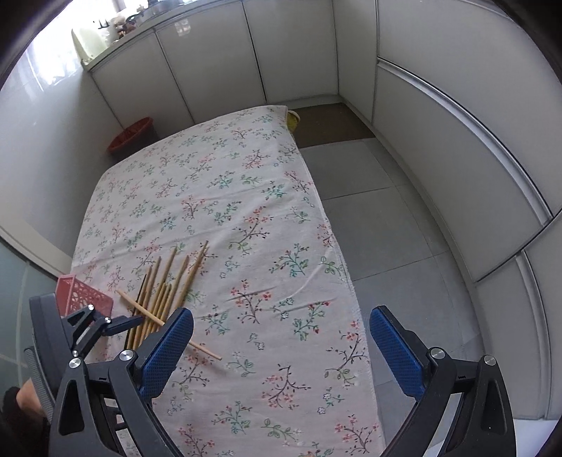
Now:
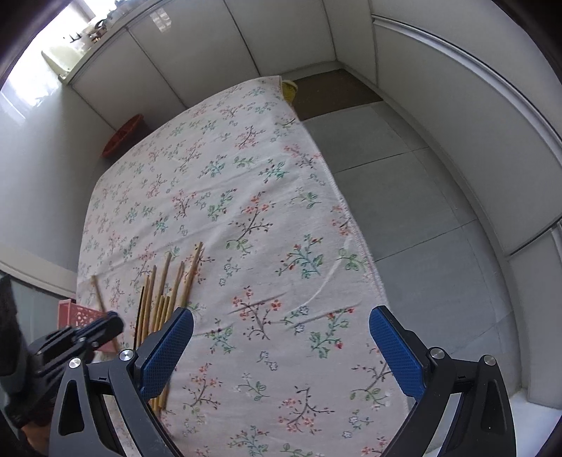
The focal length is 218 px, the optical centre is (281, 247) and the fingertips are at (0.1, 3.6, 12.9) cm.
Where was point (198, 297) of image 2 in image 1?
[199, 286]
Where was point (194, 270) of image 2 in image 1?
[198, 264]
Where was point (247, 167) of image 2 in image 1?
[251, 184]
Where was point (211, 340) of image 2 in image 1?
[208, 322]
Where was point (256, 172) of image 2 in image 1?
[259, 190]
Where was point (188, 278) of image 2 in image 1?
[192, 270]
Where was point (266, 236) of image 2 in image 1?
[263, 241]
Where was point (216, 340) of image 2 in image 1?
[211, 323]
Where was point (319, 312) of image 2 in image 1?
[302, 303]
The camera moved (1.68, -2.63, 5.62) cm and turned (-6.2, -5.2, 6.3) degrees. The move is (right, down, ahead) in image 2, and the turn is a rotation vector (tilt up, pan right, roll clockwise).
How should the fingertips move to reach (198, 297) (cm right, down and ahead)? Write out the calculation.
Same point in image 1: (199, 286)
Lens distortion: small
Without the rotation = (199, 286) rotated by (6.2, 5.2, -6.3) degrees = (225, 269)
Parallax in y = 269 − 297 = -28 px
Pixels from centre = 269 − 247 = 22 px
Depth = (focal length × move down − pixels from centre × move ahead) / parallax = (218 × (-2.63) − 22 × 5.62) / (-28) = (-573.34 − 123.64) / (-28) = -696.98 / (-28) = 24.9 cm
Right of the camera ≈ -10.3 cm
Down from the camera ≈ 6.1 cm
From the fingertips = (right, down, depth) − fingertips = (-10.3, 6.1, 24.9) − (0.1, 3.6, 12.9) = (-10.4, 2.5, 12.0) cm
Is that point where the fingertips would close? no
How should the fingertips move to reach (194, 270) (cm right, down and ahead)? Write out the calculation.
Same point in image 1: (198, 264)
Lens distortion: small
Without the rotation = (198, 264) rotated by (6.2, 5.2, -6.3) degrees = (221, 248)
Parallax in x = 221 − 194 = 27 px
Pixels from centre = 221 − 281 = -60 px
Depth = (focal length × move right − pixels from centre × move ahead) / parallax = (218 × 1.68 − (-60) × 5.62) / 27 = (366.24 − (-337.2)) / 27 = 703.44 / 27 = 26.1 cm
Right of the camera ≈ -11.1 cm
Down from the camera ≈ 3.0 cm
From the fingertips = (right, down, depth) − fingertips = (-11.1, 3.0, 26.1) − (0.1, 3.6, 12.9) = (-11.2, -0.6, 13.2) cm
Is that point where the fingertips would close? no
